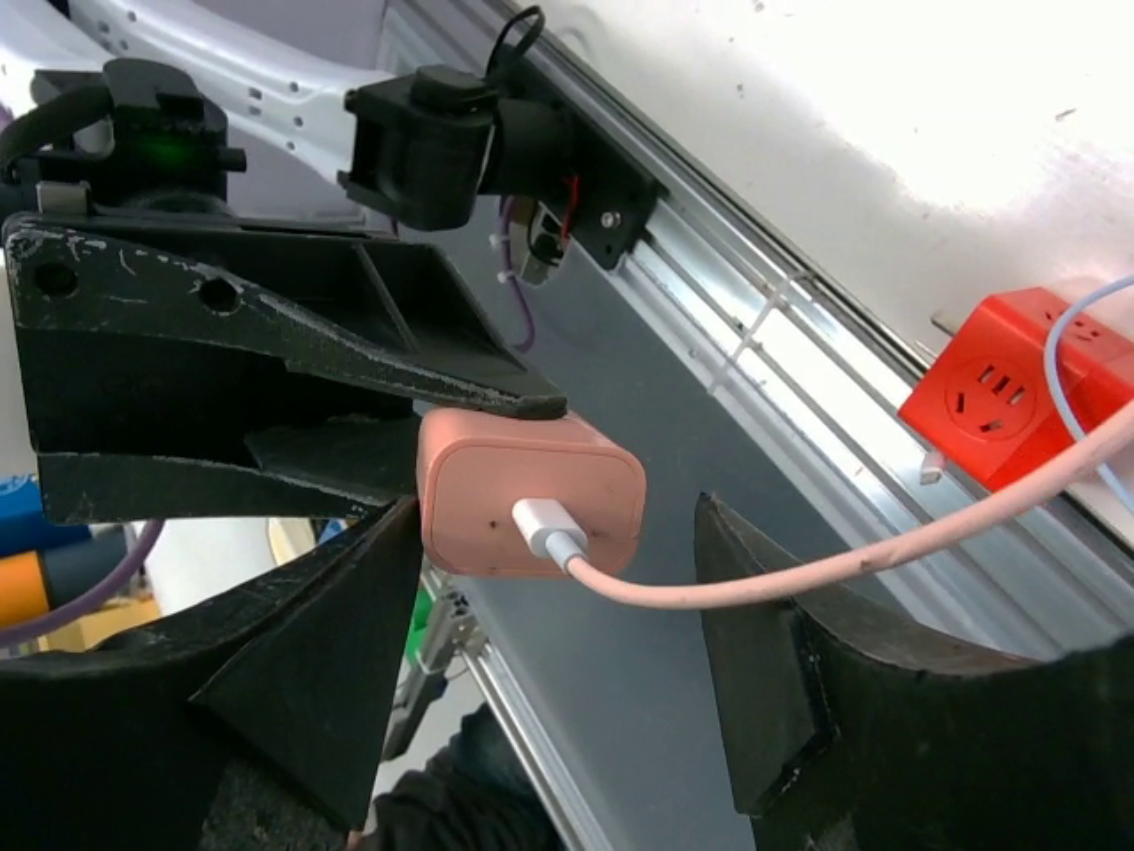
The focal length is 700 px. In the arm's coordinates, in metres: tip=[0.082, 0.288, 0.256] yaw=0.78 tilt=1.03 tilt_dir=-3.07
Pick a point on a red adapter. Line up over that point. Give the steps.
Red adapter: at (982, 406)
Spot straight below the gripper: (556, 508)
Gap right in the picture ≈ 0.009 m
Gap up in the picture ≈ -0.007 m (measured in the arm's xy plane; from this camera angle, the point appears above the landing spot)
Picture right, in the arm's axes = (cos(yaw), sin(yaw)) = (cos(0.78), sin(0.78)) = (0.711, 0.703)
Picture up, in the arm's axes = (-sin(yaw), cos(yaw)) = (-0.703, 0.711)
Move = gap right × picture right + gap up × picture up = 0.009 × (0.711, 0.703) + (-0.007) × (-0.703, 0.711) = (0.011, 0.001) m
Goal = tip + move = (0.082, 0.288) + (0.011, 0.001) = (0.093, 0.289) m
Length of the move = √(0.011² + 0.001²) = 0.011 m
Lined up before moving (within 0.02 m)? 0.011 < 0.02, so yes
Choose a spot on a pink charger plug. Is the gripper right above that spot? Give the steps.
Pink charger plug: at (482, 461)
Spot straight below the gripper: (556, 508)
Gap right in the picture ≈ 0.006 m (measured in the arm's xy plane; from this camera angle, the point appears left of the landing spot)
Gap up in the picture ≈ 0.016 m
Picture right, in the arm's axes = (cos(yaw), sin(yaw)) = (cos(0.78), sin(0.78)) = (0.711, 0.703)
Picture up, in the arm's axes = (-sin(yaw), cos(yaw)) = (-0.703, 0.711)
Move = gap right × picture right + gap up × picture up = 0.006 × (0.711, 0.703) + 0.016 × (-0.703, 0.711) = (-0.007, 0.016) m
Goal = tip + move = (0.082, 0.288) + (-0.007, 0.016) = (0.075, 0.304) m
Length of the move = √((-0.007)² + 0.016²) = 0.017 m
Lined up (within 0.02 m)? 0.017 < 0.02, so yes
